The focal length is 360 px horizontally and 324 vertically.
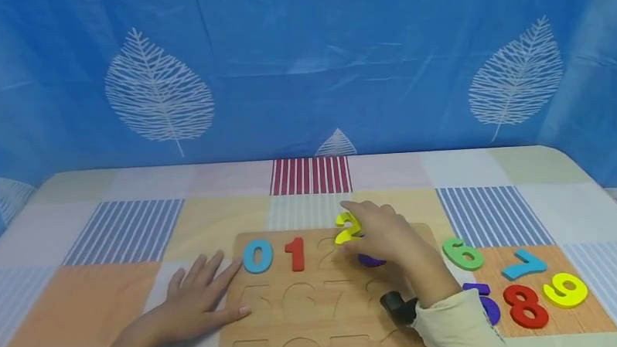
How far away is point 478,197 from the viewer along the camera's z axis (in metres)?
0.613

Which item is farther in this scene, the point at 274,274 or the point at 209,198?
the point at 209,198

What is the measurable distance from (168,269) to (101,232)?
14.6 cm

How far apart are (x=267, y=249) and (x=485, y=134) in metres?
0.517

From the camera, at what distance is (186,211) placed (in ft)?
2.001

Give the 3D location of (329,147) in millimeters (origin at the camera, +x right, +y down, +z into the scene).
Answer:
(43, -57, 717)

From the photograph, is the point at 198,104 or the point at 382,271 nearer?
the point at 382,271

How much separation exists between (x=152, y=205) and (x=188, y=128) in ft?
0.529

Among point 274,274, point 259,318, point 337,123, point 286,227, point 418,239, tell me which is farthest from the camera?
point 337,123

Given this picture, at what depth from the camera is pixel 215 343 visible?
17.03 inches

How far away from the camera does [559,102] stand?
0.664 m

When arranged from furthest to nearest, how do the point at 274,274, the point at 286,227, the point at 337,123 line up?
1. the point at 337,123
2. the point at 286,227
3. the point at 274,274

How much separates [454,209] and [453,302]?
0.275 meters

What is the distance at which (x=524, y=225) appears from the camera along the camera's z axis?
561 millimetres

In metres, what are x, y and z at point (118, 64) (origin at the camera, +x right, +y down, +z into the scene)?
(-0.281, -0.180, 0.547)

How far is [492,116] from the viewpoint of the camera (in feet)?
2.285

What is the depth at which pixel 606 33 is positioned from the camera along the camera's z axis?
55.7cm

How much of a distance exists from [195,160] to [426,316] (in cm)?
51.5

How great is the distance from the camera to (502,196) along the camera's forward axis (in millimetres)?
615

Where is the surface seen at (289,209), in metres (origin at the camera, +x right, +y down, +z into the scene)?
(-0.032, 0.066, 0.606)

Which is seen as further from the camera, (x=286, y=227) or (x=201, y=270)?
(x=286, y=227)

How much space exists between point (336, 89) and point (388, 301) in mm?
401

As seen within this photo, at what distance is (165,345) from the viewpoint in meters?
0.428
